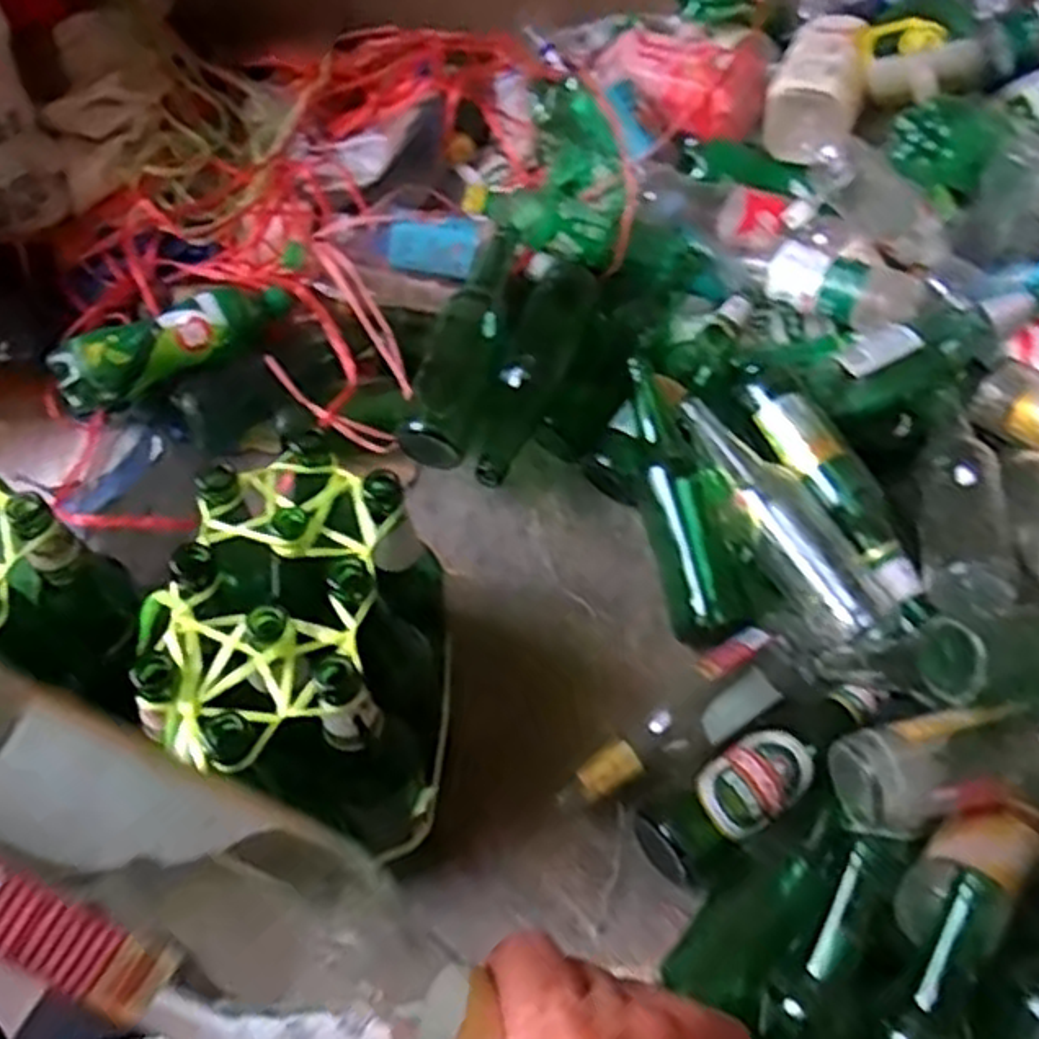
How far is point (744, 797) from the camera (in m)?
0.731
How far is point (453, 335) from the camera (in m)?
0.898
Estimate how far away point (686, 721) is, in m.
0.766
